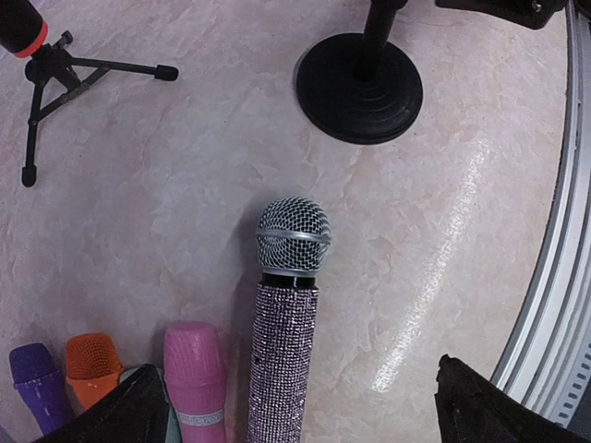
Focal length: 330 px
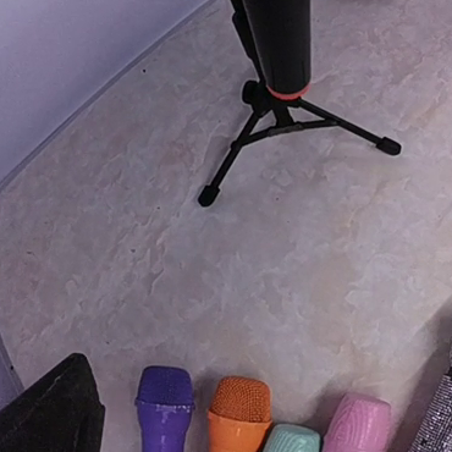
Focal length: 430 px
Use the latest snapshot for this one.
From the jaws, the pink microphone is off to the right as seen in the photo.
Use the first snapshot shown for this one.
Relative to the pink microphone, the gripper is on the right.
